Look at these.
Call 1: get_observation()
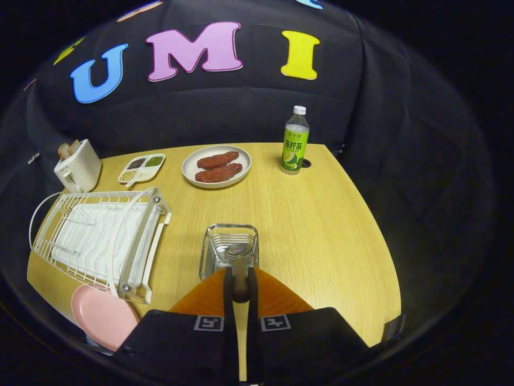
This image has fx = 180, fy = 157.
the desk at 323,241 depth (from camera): 32.1 cm.
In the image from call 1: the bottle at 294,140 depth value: 40.8 cm.
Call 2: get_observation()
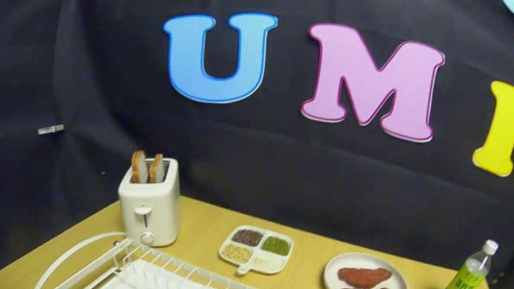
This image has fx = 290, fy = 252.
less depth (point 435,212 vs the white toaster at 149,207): The white toaster at 149,207.
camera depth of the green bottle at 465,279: 39.1 cm.
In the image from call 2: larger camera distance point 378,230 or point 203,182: Point 203,182.
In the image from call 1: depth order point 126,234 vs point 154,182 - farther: Point 154,182.
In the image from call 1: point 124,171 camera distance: 46.2 cm.
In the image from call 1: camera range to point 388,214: 67.6 cm.
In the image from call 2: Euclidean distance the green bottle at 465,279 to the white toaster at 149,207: 66.9 cm.
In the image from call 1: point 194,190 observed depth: 42.3 cm.
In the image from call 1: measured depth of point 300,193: 42.5 cm.
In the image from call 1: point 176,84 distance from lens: 46.9 cm.
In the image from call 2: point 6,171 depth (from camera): 63.5 cm.
